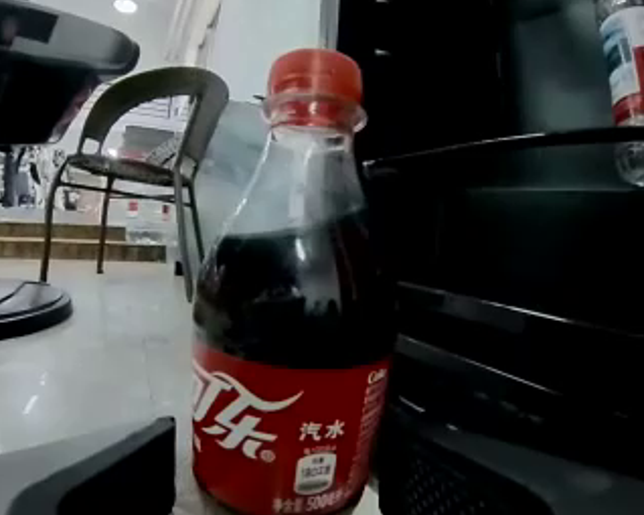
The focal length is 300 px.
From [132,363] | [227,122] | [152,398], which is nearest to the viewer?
[152,398]

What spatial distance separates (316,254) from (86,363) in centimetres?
43.8

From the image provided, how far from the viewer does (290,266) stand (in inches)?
2.68

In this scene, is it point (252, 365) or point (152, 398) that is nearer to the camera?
point (252, 365)

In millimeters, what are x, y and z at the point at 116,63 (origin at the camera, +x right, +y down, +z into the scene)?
(-125, -126, 148)

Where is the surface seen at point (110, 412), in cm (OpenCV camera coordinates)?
(-21.3, 16.0, 24.1)

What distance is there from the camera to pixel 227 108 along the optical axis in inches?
51.15

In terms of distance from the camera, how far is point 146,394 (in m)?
0.294

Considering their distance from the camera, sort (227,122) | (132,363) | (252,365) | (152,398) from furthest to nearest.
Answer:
(227,122), (132,363), (152,398), (252,365)

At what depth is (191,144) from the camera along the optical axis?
2.811 feet

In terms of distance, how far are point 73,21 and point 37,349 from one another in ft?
1.474

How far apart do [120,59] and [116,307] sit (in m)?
0.663

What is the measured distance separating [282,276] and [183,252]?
82.1 cm

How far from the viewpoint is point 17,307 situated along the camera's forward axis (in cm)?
37.6

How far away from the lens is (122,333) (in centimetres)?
47.0

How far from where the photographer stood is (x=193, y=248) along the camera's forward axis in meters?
1.236

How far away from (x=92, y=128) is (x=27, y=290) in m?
0.459

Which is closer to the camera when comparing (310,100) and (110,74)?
(310,100)

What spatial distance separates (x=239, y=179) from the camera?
1371mm

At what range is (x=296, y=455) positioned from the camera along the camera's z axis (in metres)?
0.064

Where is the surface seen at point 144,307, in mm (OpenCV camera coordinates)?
(-440, 122, 668)

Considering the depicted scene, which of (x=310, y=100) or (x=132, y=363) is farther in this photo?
(x=132, y=363)

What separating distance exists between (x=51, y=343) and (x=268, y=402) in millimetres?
518
